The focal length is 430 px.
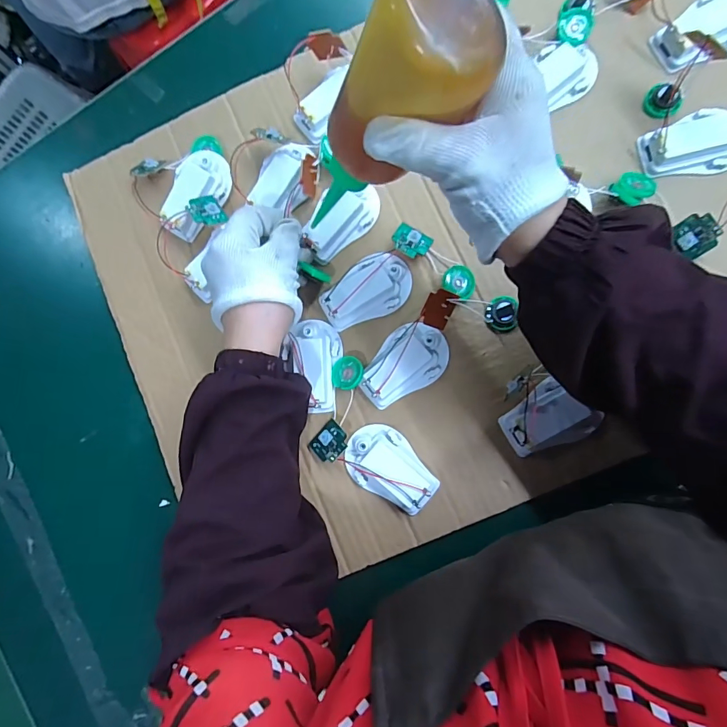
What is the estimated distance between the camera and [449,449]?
0.35 metres

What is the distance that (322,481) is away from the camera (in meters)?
0.36

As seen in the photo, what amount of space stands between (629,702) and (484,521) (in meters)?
0.18

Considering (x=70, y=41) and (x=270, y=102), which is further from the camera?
(x=70, y=41)

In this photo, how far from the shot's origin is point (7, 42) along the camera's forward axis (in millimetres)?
1178

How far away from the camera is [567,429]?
336mm

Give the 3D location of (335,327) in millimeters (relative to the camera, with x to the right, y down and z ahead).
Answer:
(-24, -30, 377)

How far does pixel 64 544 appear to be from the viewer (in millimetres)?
385

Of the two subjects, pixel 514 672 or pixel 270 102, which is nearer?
pixel 514 672

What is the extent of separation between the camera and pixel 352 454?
357 millimetres

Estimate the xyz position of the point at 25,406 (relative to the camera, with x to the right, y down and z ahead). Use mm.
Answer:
(-339, 45, 425)

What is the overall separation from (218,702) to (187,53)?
548 millimetres

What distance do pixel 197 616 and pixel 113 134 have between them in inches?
17.96

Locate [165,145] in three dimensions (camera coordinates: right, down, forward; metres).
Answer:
(-0.189, -0.207, 0.424)

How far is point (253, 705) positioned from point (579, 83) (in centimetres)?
51.5

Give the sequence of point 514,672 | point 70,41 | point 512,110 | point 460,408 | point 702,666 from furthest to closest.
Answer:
1. point 70,41
2. point 460,408
3. point 512,110
4. point 514,672
5. point 702,666

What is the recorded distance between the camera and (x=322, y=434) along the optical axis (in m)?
0.36

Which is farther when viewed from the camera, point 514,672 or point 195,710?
point 195,710

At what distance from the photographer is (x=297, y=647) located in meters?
0.28

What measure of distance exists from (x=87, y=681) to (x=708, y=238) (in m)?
0.63

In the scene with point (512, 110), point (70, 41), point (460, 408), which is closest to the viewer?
point (512, 110)

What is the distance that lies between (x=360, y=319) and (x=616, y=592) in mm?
258

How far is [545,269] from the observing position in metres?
0.24
